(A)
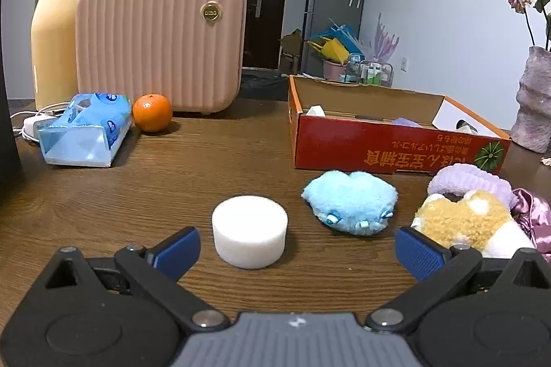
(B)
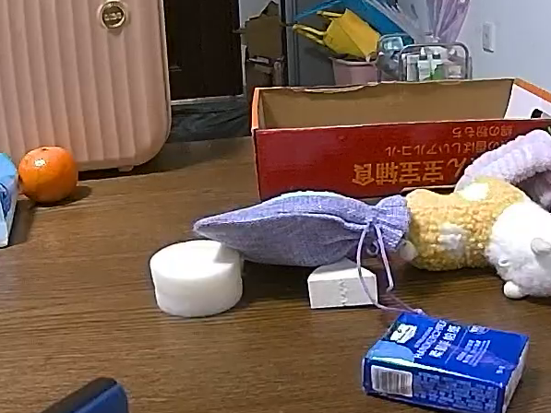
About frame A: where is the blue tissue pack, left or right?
Left

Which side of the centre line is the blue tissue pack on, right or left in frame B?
Right

